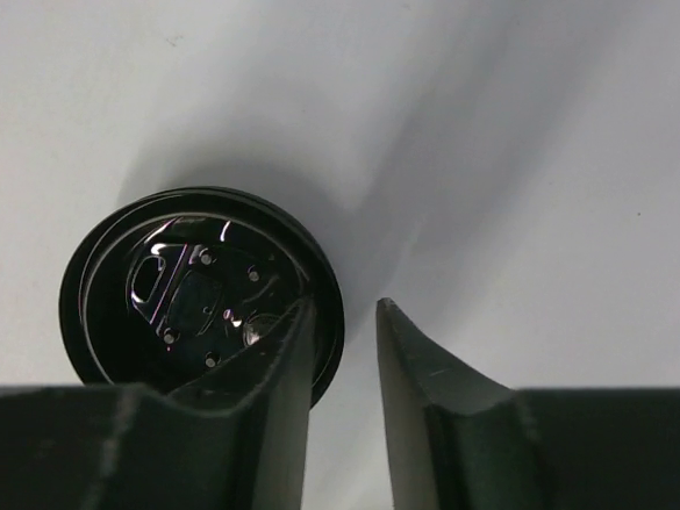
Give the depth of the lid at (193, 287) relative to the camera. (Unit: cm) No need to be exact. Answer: 16
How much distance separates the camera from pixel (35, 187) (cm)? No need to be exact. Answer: 17
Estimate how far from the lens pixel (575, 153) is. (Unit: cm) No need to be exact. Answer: 15
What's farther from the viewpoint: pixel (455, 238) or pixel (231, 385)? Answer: pixel (455, 238)
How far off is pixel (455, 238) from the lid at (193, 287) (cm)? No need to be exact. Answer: 9
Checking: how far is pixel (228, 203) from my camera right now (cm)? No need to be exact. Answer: 14
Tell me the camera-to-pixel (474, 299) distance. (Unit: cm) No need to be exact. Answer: 16
